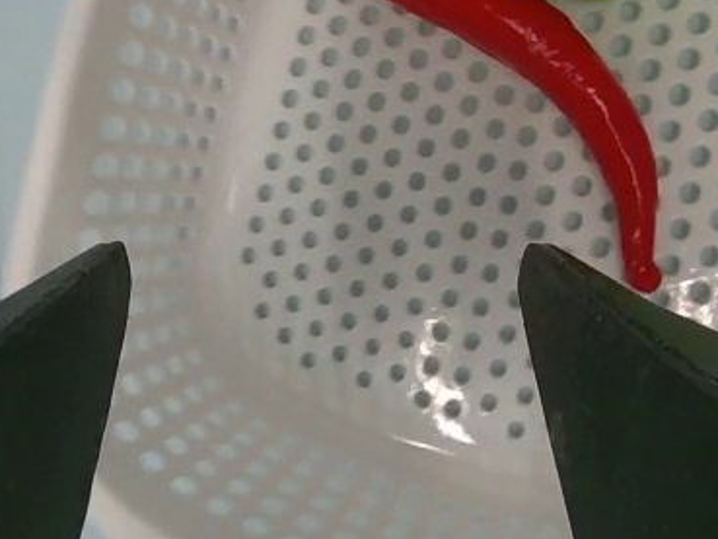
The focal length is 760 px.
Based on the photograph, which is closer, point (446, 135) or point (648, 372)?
point (648, 372)

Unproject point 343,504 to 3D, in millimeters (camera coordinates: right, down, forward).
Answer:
(-5, 69, 233)

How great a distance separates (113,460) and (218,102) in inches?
4.85

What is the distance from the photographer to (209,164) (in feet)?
0.87

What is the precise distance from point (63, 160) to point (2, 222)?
0.368ft

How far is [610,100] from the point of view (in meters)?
0.22

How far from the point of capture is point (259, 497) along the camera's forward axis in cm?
22.4

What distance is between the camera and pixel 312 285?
26.7 centimetres

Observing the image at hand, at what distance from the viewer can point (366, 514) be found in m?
0.23

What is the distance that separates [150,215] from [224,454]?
0.08 meters

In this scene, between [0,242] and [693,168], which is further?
[0,242]

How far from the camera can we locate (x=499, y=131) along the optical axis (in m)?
0.25

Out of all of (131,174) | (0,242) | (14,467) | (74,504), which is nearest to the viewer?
(14,467)

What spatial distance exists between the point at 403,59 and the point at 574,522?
0.17m

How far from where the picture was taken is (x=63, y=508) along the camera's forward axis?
0.10 m

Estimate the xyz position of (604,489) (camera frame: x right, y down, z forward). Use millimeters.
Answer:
(34, 30, 110)

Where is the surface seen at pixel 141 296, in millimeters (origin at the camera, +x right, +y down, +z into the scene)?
(-69, 8, 240)

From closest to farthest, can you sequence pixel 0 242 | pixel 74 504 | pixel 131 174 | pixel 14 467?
pixel 14 467
pixel 74 504
pixel 131 174
pixel 0 242

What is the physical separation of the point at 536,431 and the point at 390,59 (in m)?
0.13

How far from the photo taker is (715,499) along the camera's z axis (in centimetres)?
8.1

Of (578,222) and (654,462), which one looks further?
(578,222)

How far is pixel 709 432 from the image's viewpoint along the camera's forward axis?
8.1 centimetres

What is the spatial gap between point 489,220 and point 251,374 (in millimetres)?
98
